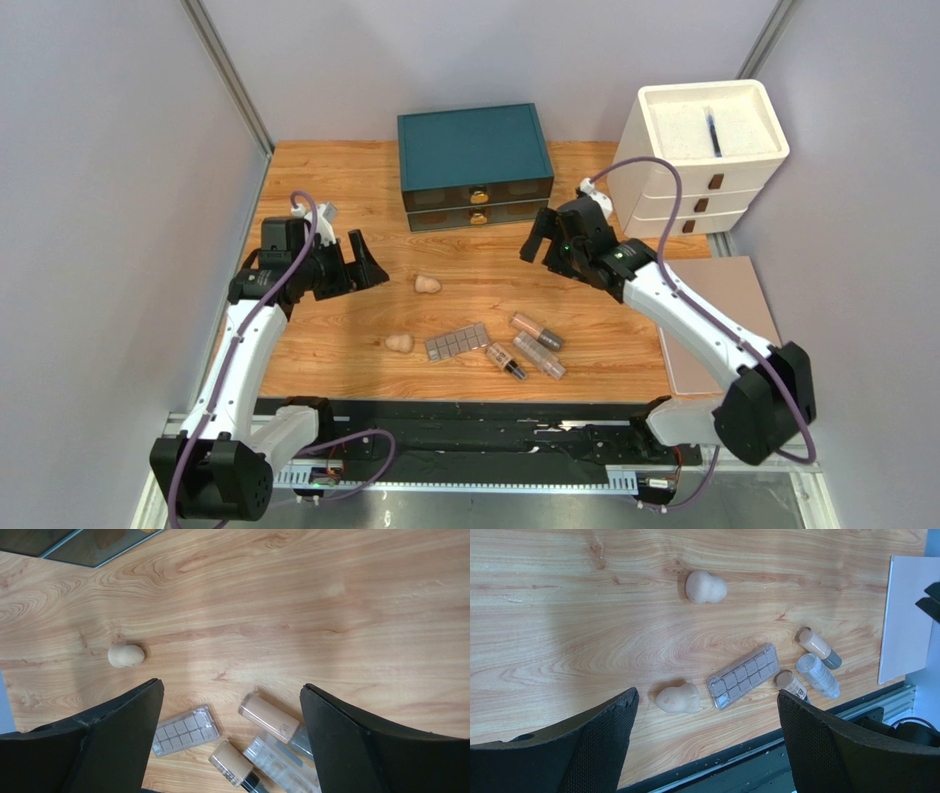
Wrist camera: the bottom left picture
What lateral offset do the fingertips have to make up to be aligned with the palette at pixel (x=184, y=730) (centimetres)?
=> 7.1 cm to the left
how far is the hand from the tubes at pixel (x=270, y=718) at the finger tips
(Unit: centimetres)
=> ~14.7 cm
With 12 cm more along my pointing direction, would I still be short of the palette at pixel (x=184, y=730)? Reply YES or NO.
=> NO
